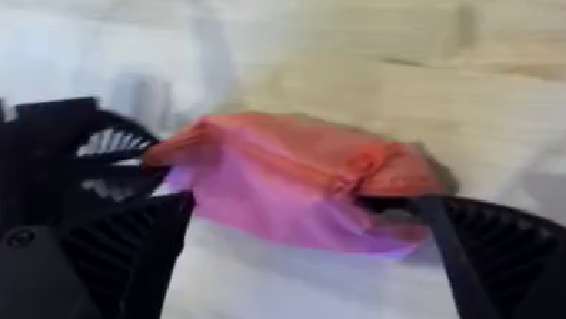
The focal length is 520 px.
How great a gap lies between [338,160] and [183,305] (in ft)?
0.77

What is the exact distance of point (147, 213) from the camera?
167 mm

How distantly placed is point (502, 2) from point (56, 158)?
313 mm

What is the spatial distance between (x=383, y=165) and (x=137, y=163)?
18.1cm

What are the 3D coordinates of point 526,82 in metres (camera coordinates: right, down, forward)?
(0.161, -0.051, 0.339)

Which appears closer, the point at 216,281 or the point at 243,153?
the point at 243,153

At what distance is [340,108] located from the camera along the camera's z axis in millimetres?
402

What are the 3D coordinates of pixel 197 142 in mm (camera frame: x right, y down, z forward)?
(-59, -12, 369)

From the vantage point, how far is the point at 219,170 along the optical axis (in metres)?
0.38

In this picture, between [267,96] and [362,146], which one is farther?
[267,96]

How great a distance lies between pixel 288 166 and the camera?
0.33m

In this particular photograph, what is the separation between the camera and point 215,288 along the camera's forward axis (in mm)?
455

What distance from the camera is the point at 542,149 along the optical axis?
334 millimetres

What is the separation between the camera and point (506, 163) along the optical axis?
34.5 cm

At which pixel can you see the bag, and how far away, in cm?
[286,179], 33.3 cm

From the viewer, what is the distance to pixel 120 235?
15.6cm

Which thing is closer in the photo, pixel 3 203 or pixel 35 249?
pixel 35 249

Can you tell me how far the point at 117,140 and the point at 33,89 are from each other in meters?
0.25
